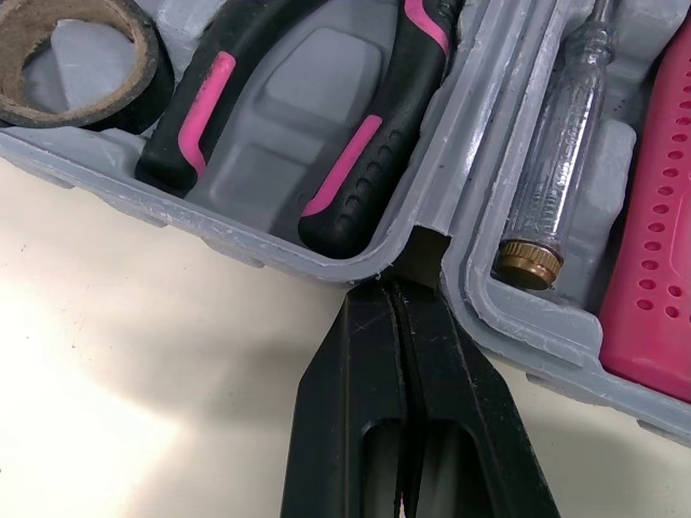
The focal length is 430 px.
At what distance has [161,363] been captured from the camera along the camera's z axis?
0.313ft

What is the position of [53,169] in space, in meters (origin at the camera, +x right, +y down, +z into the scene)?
(-0.061, -0.018, 0.089)

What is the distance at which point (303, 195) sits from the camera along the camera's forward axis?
102 mm

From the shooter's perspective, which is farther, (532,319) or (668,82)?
(668,82)

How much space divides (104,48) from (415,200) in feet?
0.274

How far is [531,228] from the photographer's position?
89 mm

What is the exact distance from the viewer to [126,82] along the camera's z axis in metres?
0.097

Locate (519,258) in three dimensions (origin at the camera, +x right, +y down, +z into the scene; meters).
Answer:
(0.036, 0.000, 0.087)

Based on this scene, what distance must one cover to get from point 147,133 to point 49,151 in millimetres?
21

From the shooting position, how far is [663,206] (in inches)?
3.64

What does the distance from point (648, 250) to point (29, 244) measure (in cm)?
13.7

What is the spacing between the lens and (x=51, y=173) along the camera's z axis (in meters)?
0.090

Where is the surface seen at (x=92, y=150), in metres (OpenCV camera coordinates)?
(-0.054, -0.023, 0.091)

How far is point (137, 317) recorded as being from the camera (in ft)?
0.321

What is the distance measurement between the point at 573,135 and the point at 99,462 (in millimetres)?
125

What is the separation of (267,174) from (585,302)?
0.264 feet

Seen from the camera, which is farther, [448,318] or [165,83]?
[165,83]

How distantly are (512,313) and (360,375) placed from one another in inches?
1.39

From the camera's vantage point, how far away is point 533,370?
78mm

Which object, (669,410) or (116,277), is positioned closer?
(669,410)

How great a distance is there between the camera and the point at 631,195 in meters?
0.101
